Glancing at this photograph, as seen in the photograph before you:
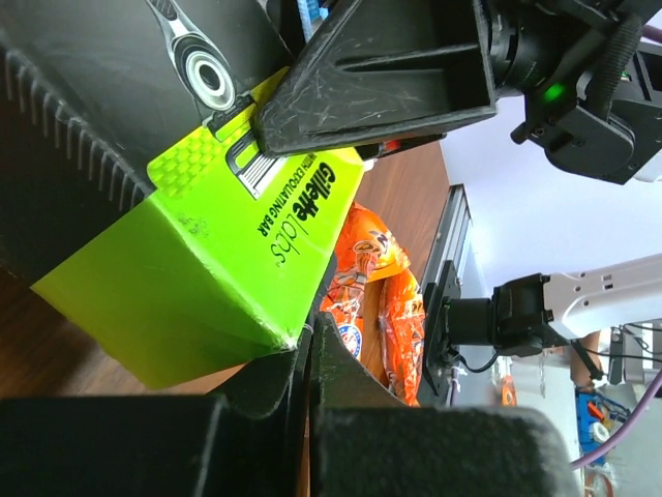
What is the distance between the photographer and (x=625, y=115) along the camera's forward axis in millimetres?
218

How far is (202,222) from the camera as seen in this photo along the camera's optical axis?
0.09 meters

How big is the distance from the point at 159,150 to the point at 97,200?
16 millimetres

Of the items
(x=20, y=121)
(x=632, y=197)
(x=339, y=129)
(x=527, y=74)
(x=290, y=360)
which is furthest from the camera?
(x=632, y=197)

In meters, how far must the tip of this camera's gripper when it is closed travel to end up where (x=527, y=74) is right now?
0.18

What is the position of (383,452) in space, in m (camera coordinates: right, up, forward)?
(0.003, -0.015, 0.030)

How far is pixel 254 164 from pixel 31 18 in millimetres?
53

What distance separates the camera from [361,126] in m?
0.12

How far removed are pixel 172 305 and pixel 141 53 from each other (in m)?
0.05

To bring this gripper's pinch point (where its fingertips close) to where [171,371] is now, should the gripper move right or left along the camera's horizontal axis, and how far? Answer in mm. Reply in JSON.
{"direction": "left", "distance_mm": 37}

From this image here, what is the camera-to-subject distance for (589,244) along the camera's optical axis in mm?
726

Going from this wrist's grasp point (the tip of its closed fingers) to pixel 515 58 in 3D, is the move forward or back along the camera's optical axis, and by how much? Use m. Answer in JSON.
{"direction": "forward", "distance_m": 0.056}

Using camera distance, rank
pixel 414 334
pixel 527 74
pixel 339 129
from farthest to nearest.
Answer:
pixel 414 334 → pixel 527 74 → pixel 339 129

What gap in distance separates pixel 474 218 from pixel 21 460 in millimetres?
803

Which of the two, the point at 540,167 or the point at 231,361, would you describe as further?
the point at 540,167

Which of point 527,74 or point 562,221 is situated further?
point 562,221

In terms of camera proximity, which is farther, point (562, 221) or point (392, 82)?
point (562, 221)

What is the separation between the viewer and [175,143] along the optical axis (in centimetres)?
8.6

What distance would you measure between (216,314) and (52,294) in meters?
0.04

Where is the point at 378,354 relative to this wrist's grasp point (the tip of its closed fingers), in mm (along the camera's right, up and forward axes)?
(46, -72, 232)

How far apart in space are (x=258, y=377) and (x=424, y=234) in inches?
18.78

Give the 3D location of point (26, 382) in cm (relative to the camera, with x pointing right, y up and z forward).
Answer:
(-10.5, -4.4, 13.5)

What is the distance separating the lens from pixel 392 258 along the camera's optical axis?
1.069ft

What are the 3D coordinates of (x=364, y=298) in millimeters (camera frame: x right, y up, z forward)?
(24, -42, 366)

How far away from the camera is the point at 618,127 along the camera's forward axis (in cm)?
21.9

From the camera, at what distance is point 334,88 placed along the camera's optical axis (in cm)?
12.0

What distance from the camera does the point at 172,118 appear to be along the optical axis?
8.6 centimetres
